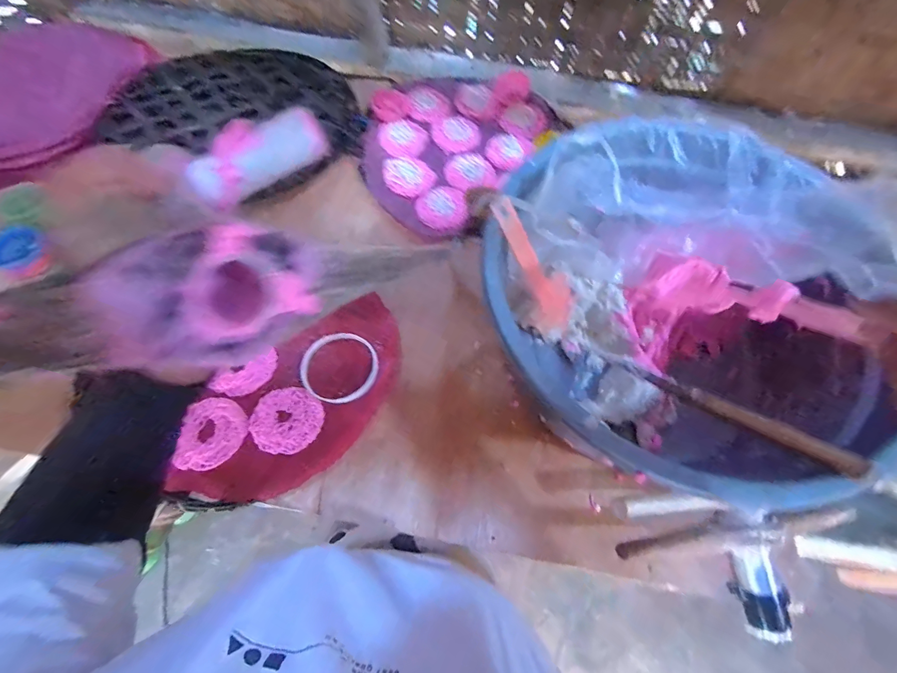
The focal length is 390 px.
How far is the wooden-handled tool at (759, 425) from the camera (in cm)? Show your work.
Edges: (616, 363), (871, 473)
Real span across the view ≈ 26.4 cm
Span in the image = sqrt((871 - 616)^2 + (473 - 363)^2) = 278 px
Distance from the camera = focal length * real span / span in the image = 390 * 26.4 / 278 = 37.0 cm
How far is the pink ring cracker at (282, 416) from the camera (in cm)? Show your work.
Edges: (248, 421), (324, 421)
Real span across the view ≈ 8.8 cm
Span in the image = 324 - 248 = 76 px
Distance from the camera = focal length * real span / span in the image = 390 * 8.8 / 76 = 45.2 cm
